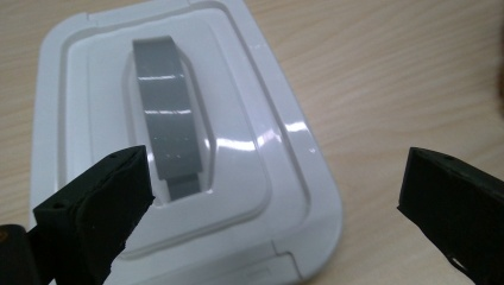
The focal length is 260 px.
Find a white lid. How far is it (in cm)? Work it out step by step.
Pixel: (297, 178)
Edges: (32, 142), (315, 142)
Span in pixels = 315 - 32 = 283 px
Physical span: about 18.3 cm
Depth = focal length * physical span / span in pixels = 260 * 18.3 / 283 = 16.8 cm
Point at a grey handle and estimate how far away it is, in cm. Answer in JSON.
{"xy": [169, 119], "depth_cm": 13.4}
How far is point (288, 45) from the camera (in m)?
0.211
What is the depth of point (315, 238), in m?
0.136
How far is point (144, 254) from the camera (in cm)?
13.8
